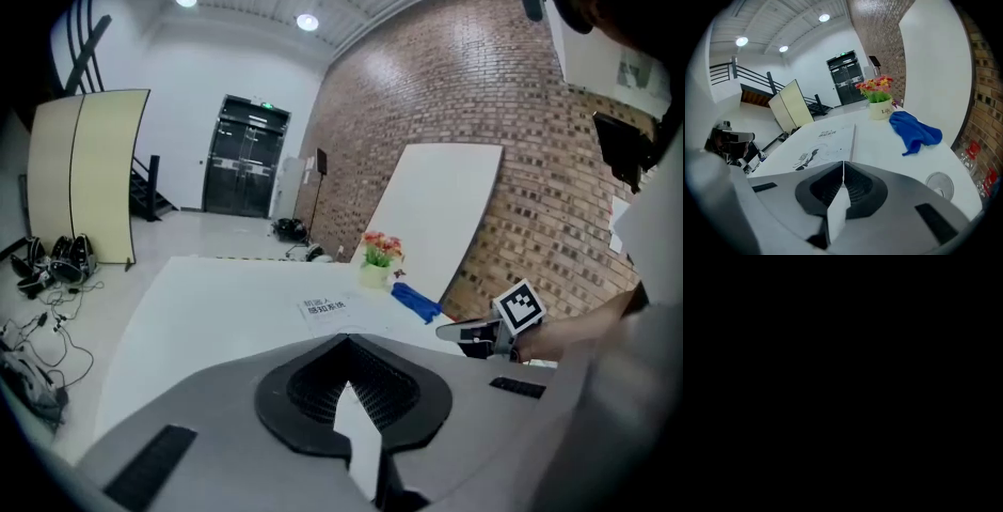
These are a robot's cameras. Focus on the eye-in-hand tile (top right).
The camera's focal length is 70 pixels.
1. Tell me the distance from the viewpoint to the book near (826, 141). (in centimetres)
about 30cm
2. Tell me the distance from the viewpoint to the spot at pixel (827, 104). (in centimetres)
about 543cm
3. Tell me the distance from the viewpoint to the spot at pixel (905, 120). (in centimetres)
about 19cm
